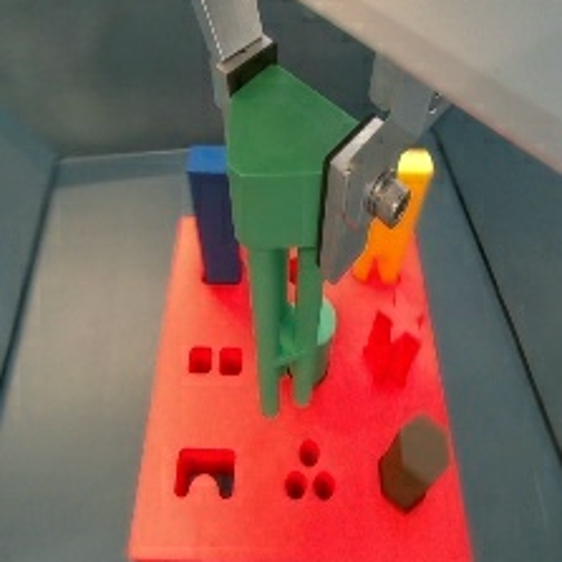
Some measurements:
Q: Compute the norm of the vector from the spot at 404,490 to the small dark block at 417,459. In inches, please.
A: ~1.0 inches
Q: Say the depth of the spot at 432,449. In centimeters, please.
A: ~24.1 centimeters
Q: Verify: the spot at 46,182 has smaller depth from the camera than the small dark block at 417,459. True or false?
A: false
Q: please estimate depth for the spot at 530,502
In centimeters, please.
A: ~32.4 centimeters
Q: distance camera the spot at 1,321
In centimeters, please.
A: ~37.1 centimeters
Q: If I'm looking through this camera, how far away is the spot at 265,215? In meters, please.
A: ~0.129 meters
